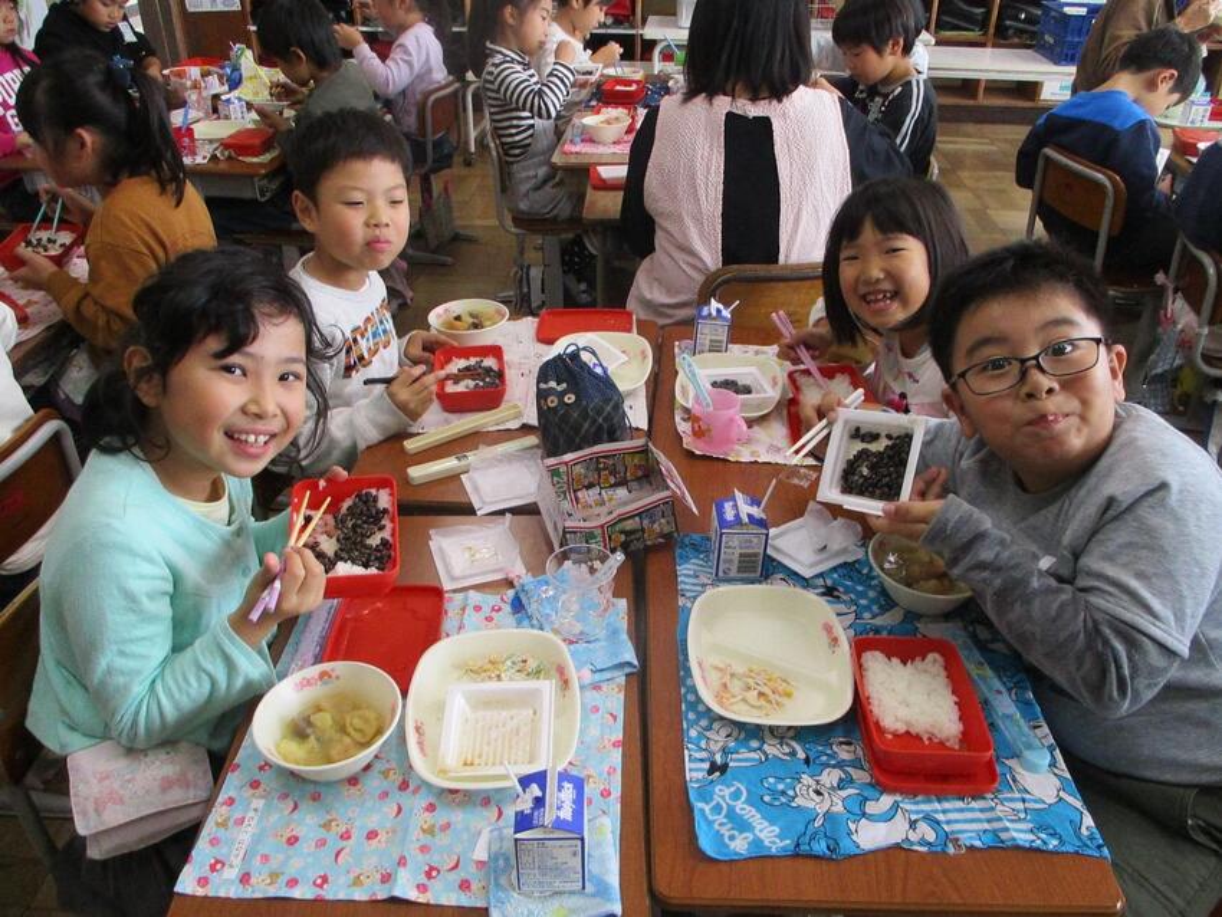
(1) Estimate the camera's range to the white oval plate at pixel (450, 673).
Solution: Somewhere near 103.0 cm.
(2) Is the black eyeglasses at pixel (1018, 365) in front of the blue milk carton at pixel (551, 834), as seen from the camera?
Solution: No
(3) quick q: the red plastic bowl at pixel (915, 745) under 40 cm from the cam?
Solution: No
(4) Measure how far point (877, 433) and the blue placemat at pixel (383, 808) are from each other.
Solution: About 65.5 cm apart.
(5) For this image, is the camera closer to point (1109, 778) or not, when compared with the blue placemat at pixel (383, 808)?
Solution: No
